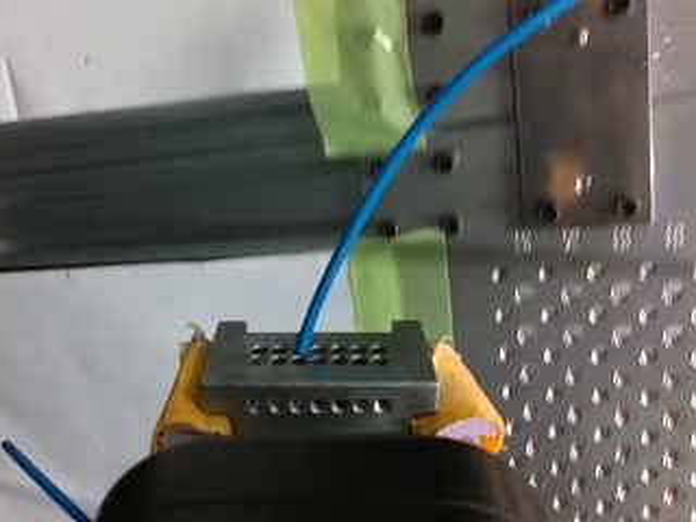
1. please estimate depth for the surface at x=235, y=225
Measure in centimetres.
Approx. 35.7 centimetres.
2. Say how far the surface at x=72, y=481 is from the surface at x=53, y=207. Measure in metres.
Approx. 0.203 metres.
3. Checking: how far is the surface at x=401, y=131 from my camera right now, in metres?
Approx. 0.302 metres.
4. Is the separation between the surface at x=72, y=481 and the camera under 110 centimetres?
Yes.
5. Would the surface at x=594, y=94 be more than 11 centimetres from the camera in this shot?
Yes.
